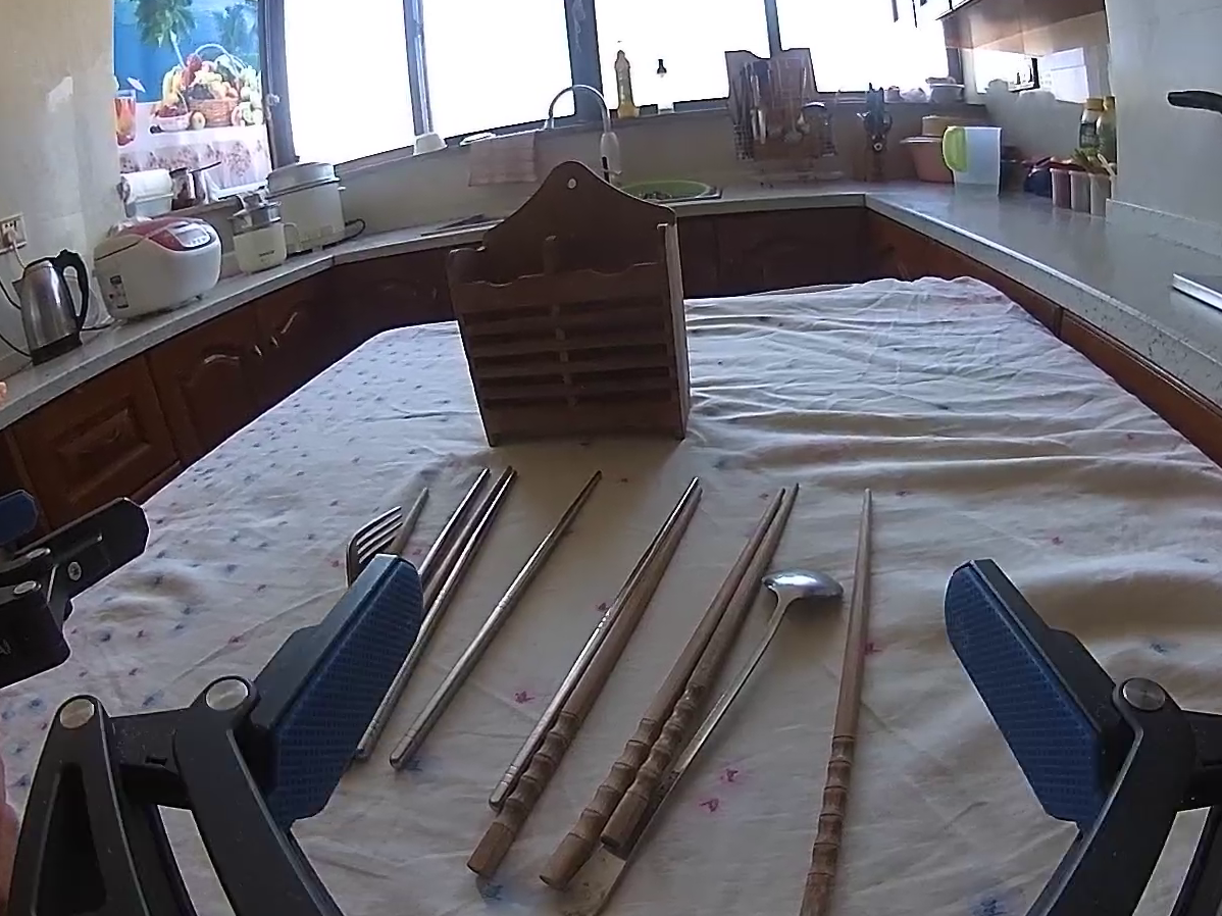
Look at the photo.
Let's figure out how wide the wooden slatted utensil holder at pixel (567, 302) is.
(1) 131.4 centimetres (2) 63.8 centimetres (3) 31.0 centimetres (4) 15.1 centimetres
4
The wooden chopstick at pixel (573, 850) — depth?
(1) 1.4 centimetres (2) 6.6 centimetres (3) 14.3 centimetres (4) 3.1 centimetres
3
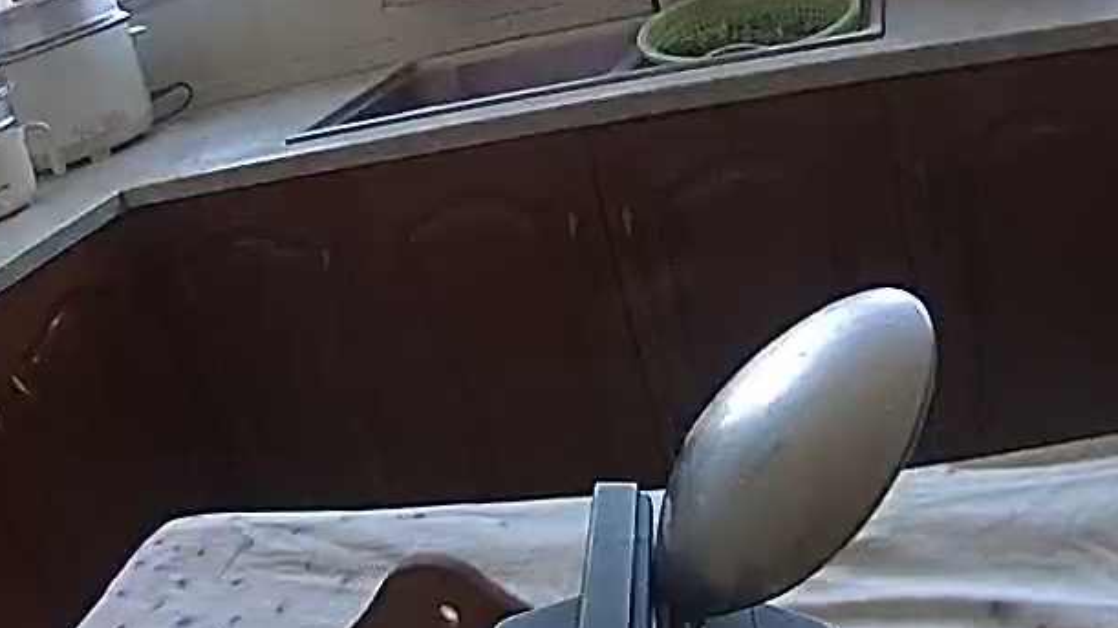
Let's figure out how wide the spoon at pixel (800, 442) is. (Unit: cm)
1.7 centimetres.
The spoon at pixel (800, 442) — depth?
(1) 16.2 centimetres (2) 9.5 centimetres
2
